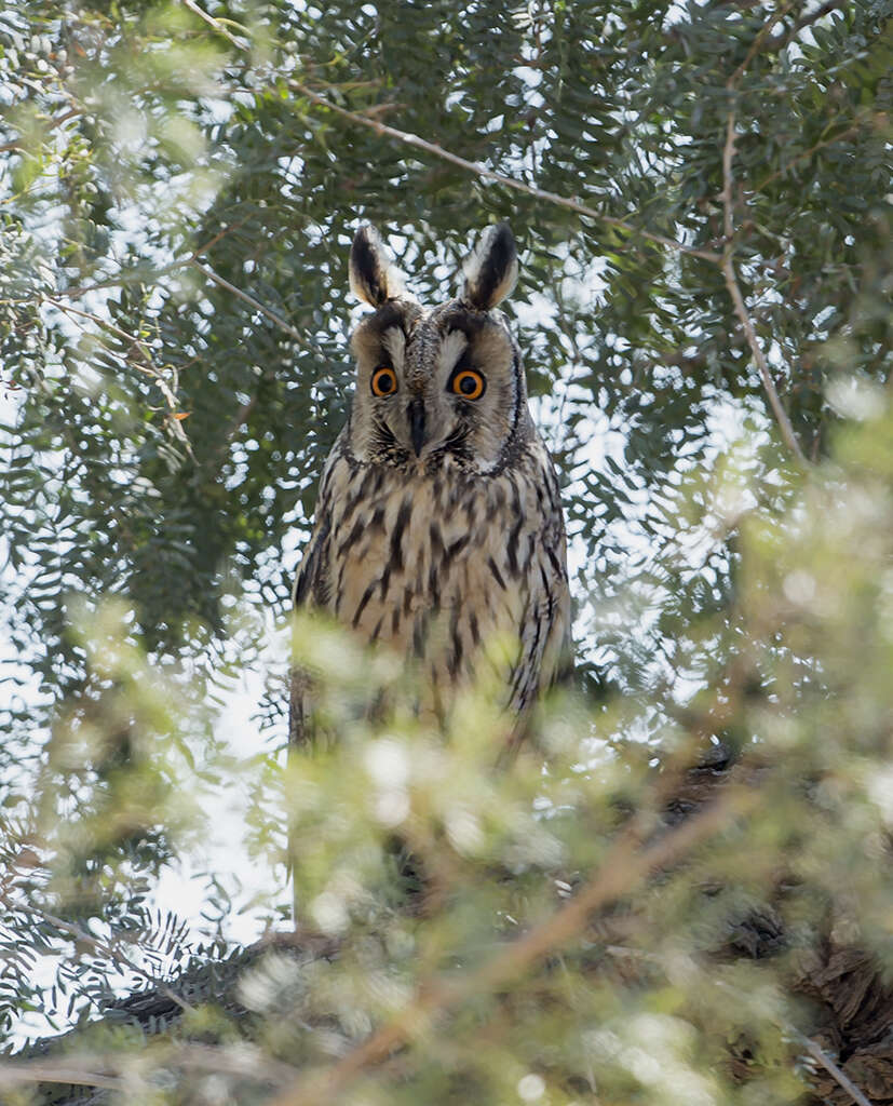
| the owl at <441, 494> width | 0.11 meters |
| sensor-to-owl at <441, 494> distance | 0.88 meters |
